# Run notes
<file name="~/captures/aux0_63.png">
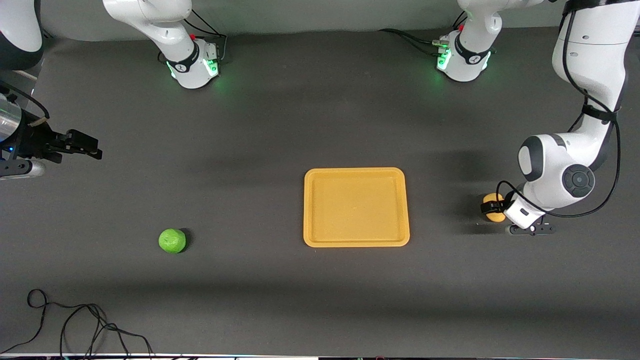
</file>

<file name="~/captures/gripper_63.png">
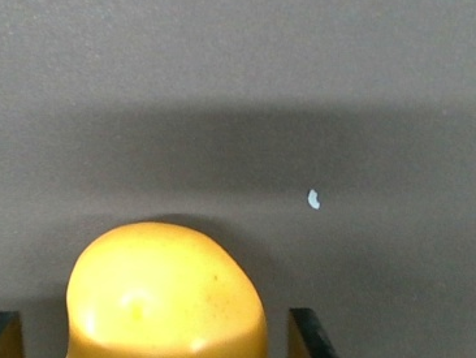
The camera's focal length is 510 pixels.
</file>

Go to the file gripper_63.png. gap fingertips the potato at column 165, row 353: 1.4 in
